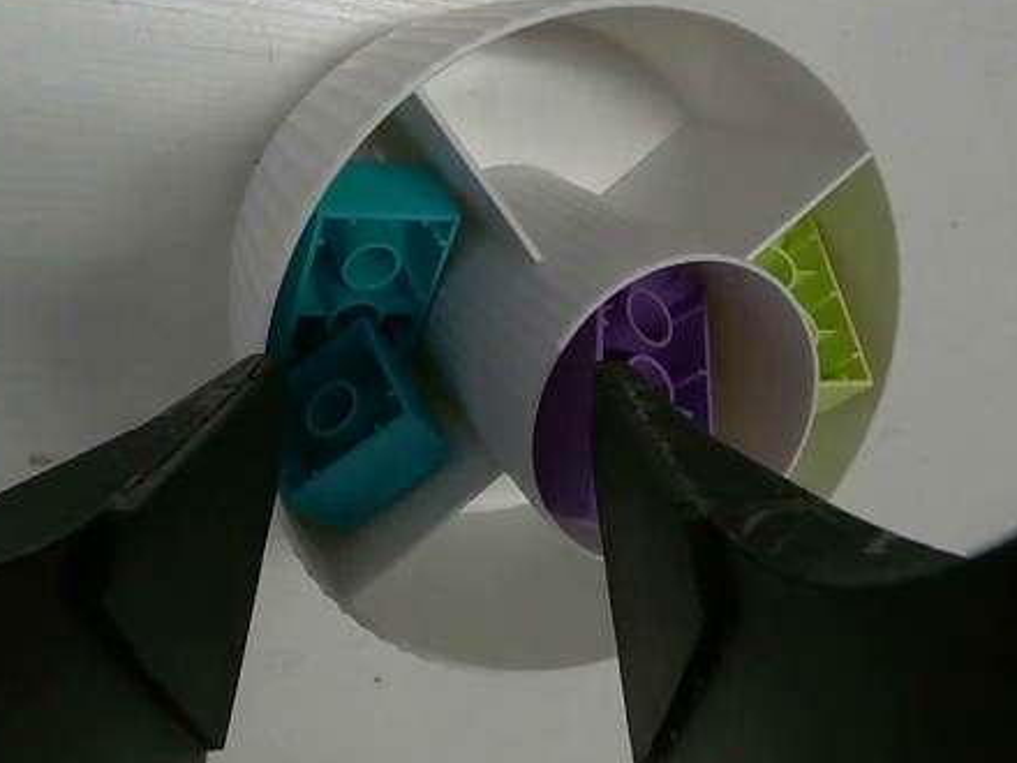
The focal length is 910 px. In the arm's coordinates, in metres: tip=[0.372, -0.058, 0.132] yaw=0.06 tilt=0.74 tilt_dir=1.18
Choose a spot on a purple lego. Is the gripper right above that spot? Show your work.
Purple lego: at (648, 324)
Spot straight below the gripper: (358, 300)
Error right in the image ≈ 0.054 m
Error up in the image ≈ -0.003 m
Image right, in the arm's axes = (cos(yaw), sin(yaw)) = (cos(0.06), sin(0.06)) = (0.998, 0.060)
Image up, in the arm's axes = (-sin(yaw), cos(yaw)) = (-0.060, 0.998)
Move = error right × image right + error up × image up = 0.054 × (0.998, 0.060) + (-0.003) × (-0.060, 0.998) = (0.054, 0.000) m
Goal = tip + move = (0.372, -0.058) + (0.054, 0.000) = (0.426, -0.058) m
Distance to move = √(0.054² + 0.000²) = 0.054 m
Lined up (within 0.02 m)? 0.054 ≥ 0.02, so no
